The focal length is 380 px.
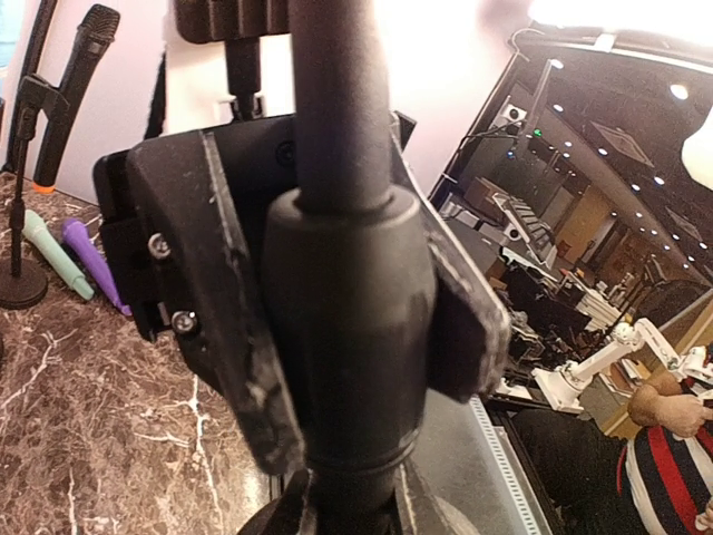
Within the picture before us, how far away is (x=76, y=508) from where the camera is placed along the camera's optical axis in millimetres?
272

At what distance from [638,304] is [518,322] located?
112.1cm

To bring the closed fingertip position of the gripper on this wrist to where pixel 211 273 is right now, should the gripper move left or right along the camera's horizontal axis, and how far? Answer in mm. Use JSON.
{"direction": "left", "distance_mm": 21}

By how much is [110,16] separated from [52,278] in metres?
0.415

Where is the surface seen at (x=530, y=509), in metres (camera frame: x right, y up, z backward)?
(0.348, -0.457, -0.569)

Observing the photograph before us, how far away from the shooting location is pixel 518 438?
0.748 m

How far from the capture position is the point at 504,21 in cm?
68.6

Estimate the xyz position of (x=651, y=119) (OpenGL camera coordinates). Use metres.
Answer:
(3.341, 1.639, -3.060)

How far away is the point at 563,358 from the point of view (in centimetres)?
314.6

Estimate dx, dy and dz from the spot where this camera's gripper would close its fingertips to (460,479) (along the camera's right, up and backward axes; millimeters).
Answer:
(193, -310, -482)

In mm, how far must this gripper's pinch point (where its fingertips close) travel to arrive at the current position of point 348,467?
38

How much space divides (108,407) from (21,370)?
0.130 metres

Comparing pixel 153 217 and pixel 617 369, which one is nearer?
pixel 153 217

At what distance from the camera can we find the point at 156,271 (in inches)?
3.77

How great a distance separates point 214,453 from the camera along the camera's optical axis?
42.7 centimetres

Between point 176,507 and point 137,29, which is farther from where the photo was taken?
point 137,29

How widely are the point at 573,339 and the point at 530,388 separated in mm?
3212

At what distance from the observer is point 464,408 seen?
76.0 cm

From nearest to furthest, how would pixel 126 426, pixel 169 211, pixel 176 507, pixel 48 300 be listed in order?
pixel 169 211 → pixel 176 507 → pixel 126 426 → pixel 48 300

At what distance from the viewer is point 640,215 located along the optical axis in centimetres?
383.2

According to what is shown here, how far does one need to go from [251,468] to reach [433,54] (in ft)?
2.714

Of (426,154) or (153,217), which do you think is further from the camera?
(426,154)

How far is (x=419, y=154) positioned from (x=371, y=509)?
83.8 centimetres

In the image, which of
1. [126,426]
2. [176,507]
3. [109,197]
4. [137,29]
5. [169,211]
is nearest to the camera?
[169,211]

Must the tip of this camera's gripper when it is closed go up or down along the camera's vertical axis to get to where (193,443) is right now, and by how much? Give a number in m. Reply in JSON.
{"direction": "down", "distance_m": 0.165}

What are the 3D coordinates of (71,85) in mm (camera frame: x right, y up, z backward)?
(-311, 207, -318)

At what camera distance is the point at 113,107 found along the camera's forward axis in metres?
0.678
